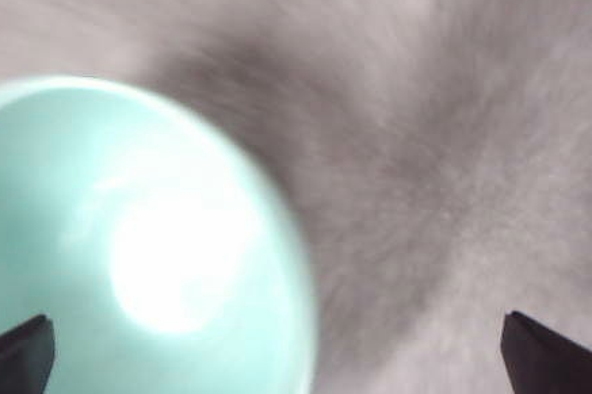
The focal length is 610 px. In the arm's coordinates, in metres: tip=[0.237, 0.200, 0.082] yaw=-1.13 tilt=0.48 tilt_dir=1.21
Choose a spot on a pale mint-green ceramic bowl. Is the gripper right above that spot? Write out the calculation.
Pale mint-green ceramic bowl: at (79, 201)
Going straight down, the gripper lands at: (316, 307)
Gap right in the picture ≈ -0.082 m
Gap up in the picture ≈ 0.022 m
Picture right, in the arm's axes = (cos(yaw), sin(yaw)) = (cos(-1.13), sin(-1.13)) = (0.427, -0.904)
Picture up, in the arm's axes = (-sin(yaw), cos(yaw)) = (0.904, 0.427)
Move = gap right · picture right + gap up · picture up = -0.082 · (0.427, -0.904) + 0.022 · (0.904, 0.427) = (-0.015, 0.084) m
Goal = tip + move = (0.237, 0.200) + (-0.015, 0.084) = (0.222, 0.284) m
Distance to move = √((-0.015)² + 0.084²) = 0.085 m
Lined up (within 0.02 m)? 0.085 ≥ 0.02, so no
